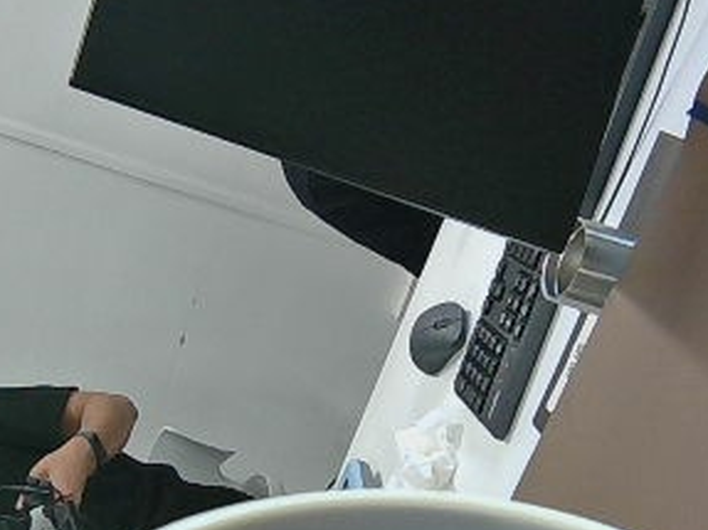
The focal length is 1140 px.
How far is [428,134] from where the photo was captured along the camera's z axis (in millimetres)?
687

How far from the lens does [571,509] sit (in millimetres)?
675

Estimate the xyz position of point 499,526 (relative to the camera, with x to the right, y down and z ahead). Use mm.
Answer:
(19, 33, 144)

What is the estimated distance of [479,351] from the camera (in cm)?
112.4

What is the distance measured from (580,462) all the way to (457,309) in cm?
56.0

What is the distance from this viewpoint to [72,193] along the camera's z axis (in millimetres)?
2600

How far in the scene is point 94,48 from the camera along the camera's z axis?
0.629m

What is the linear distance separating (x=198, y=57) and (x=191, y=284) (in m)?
2.077

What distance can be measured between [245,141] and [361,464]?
771 mm

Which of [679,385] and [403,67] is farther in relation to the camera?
[403,67]

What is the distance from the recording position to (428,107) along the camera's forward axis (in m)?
0.687

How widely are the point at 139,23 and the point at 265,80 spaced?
0.250ft

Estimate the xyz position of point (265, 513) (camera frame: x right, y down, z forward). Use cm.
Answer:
(-1.1, 3.2, 14.3)

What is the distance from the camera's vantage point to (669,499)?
582 mm

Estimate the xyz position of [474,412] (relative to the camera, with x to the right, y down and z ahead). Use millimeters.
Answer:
(115, 141, 1086)

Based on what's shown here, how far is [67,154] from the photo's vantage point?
2.579 m

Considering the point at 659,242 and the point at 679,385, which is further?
the point at 659,242

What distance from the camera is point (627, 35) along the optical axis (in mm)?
727

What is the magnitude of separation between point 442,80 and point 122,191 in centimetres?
201.2

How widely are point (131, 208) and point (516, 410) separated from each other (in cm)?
174.3
